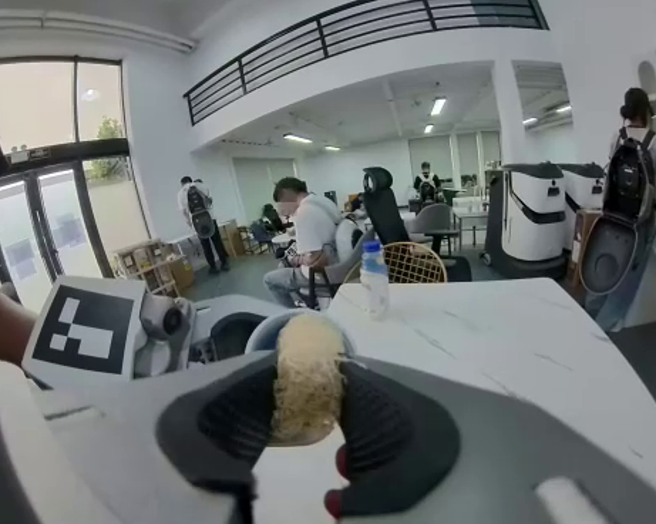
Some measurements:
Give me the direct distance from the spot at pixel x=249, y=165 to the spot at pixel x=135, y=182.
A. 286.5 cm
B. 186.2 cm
A. 286.5 cm

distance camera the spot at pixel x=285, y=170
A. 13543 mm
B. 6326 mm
B. 6326 mm

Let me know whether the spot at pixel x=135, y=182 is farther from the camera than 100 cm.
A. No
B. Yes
B. Yes

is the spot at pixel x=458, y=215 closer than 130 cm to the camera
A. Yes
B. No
B. No

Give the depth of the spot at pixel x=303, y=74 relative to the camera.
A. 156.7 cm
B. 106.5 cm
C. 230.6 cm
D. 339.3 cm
C. 230.6 cm

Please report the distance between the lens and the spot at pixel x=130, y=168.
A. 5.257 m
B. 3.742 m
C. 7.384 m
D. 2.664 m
D. 2.664 m

